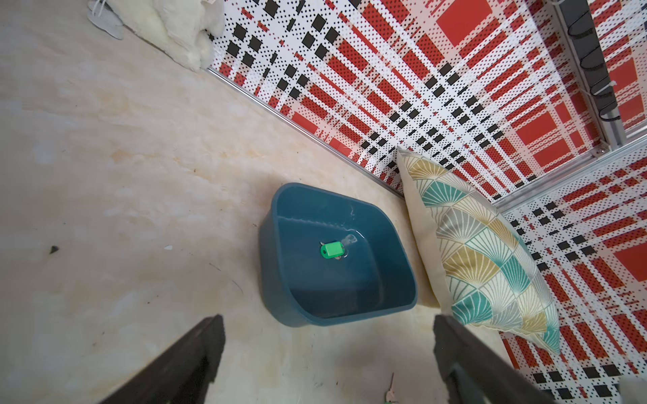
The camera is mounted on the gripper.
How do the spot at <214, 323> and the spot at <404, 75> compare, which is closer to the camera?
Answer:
the spot at <214, 323>
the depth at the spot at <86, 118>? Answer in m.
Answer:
0.243 metres
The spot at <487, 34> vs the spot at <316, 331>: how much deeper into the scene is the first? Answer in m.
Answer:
0.151 metres
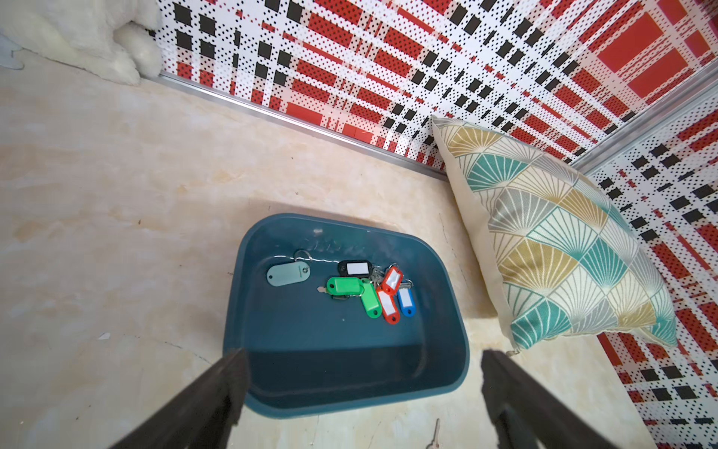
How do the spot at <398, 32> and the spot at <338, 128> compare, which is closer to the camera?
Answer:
the spot at <398, 32>
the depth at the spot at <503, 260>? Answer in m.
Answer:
0.359 metres
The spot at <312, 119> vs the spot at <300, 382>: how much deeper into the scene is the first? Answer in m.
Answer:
0.262 metres
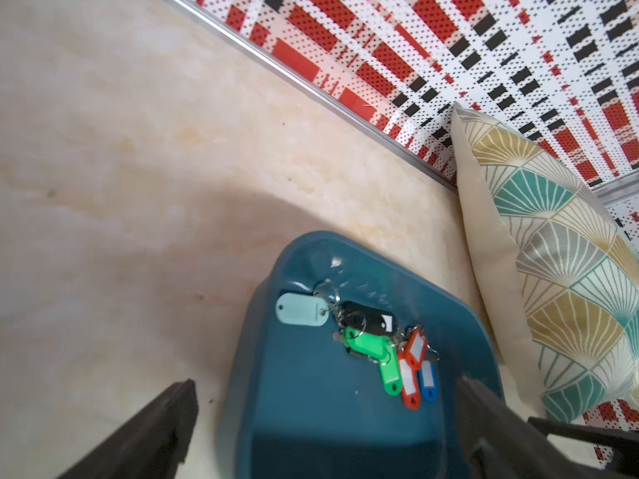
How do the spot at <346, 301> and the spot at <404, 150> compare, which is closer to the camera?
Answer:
the spot at <346, 301>
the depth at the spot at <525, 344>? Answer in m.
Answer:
0.312 metres
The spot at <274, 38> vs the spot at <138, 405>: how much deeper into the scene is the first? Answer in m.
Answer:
0.215 metres
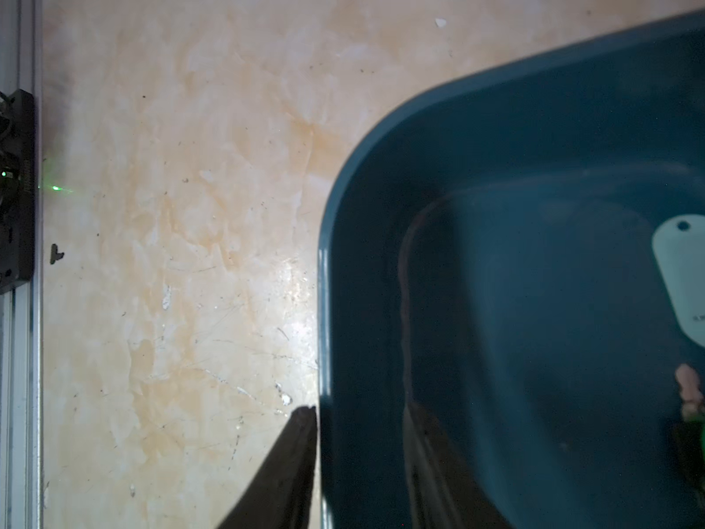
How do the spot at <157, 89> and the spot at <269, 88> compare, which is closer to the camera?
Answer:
the spot at <269, 88>
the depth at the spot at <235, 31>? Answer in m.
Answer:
0.229 metres
